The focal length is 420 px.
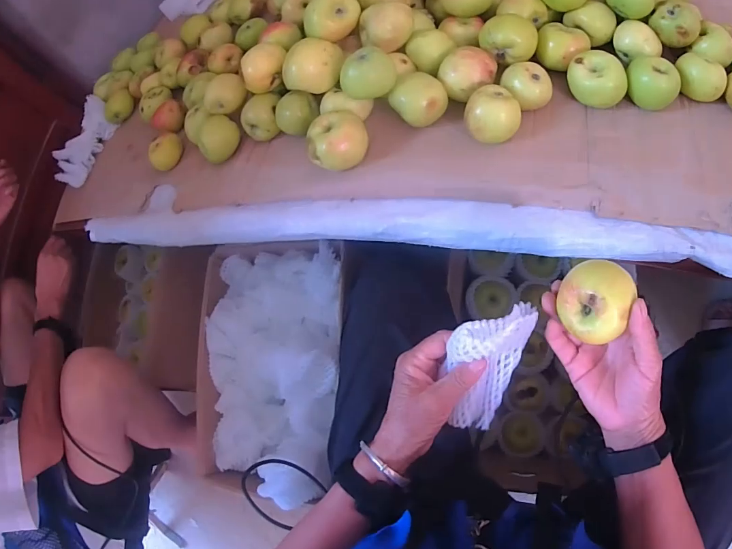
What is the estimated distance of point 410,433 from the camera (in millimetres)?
317

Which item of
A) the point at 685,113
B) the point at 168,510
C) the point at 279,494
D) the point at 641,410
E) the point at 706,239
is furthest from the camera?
the point at 168,510

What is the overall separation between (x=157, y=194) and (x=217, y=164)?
0.443ft

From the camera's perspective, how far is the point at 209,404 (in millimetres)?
650

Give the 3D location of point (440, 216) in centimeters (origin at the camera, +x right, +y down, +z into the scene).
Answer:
(7.4, -5.9, 41.9)

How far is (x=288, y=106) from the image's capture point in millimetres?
468

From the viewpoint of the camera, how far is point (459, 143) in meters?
0.43

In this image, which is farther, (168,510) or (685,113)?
(168,510)

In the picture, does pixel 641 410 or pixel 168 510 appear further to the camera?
pixel 168 510

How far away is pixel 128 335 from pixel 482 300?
78.9cm

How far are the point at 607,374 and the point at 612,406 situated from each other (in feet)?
0.09

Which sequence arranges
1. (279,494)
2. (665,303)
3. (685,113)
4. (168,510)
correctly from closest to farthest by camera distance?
(685,113)
(279,494)
(665,303)
(168,510)

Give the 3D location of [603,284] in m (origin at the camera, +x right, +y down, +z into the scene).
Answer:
(0.165, 0.004, 0.259)

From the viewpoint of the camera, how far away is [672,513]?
0.23 meters

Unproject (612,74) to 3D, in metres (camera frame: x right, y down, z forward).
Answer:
(0.241, -0.226, 0.354)

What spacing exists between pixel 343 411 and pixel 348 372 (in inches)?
1.78

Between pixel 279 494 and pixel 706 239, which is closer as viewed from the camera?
pixel 706 239

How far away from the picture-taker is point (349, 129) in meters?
0.42

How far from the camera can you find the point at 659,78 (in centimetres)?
33.3

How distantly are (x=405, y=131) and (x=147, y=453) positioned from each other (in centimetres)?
66.8

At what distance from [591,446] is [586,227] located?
0.21 meters

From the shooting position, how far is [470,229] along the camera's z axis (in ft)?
1.33

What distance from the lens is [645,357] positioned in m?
0.25
